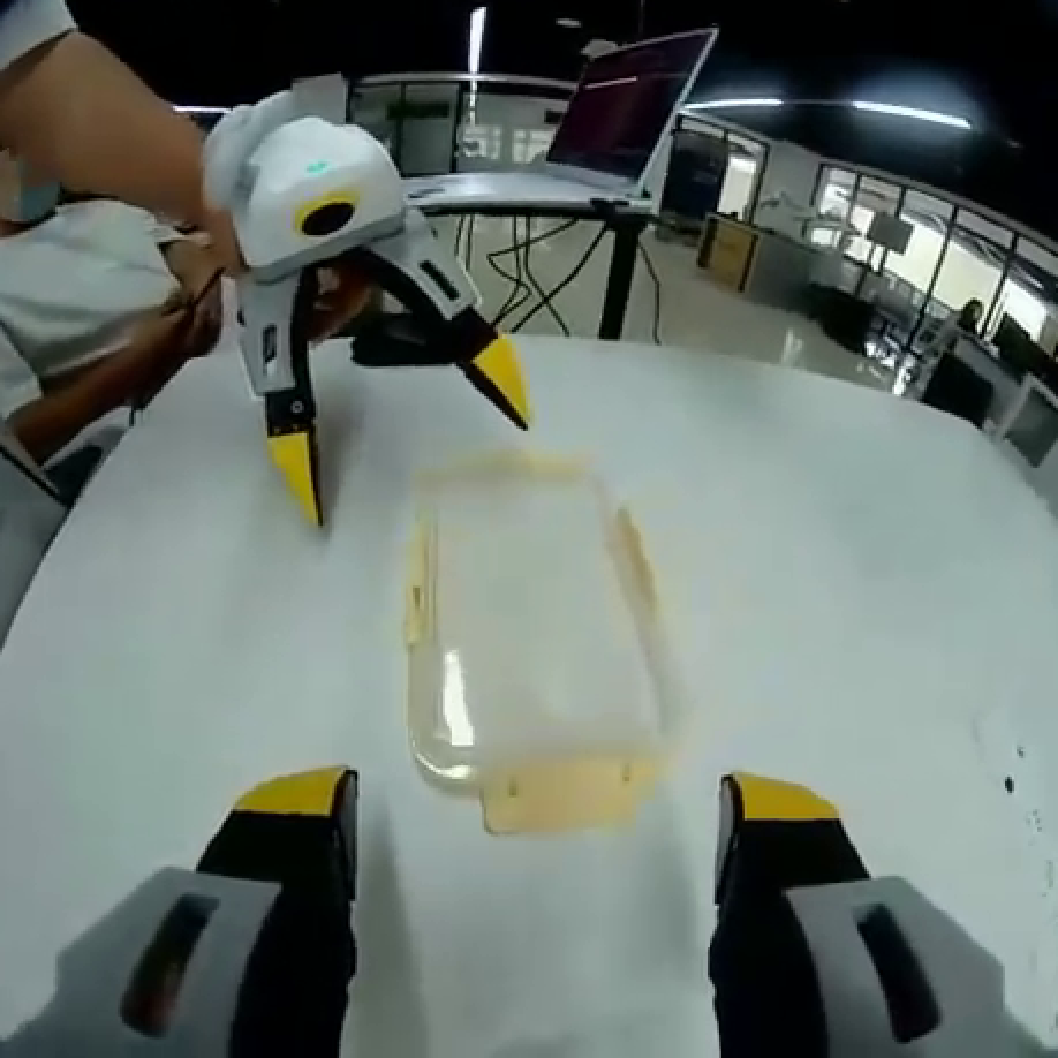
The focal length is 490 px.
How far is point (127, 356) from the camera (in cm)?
45.9
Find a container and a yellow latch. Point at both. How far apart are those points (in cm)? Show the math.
Container: at (526, 639), depth ≈ 20.7 cm
Yellow latch: at (568, 791), depth ≈ 15.9 cm
Gap in the image plane ≈ 5.0 cm
Depth gap = 20.7 - 15.9 = 4.8 cm
Distance = √(gap in the image plane² + depth gap²) = √(5.0² + 4.8²) = 6.9 cm
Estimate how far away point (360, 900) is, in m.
0.124
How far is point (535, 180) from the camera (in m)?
0.485
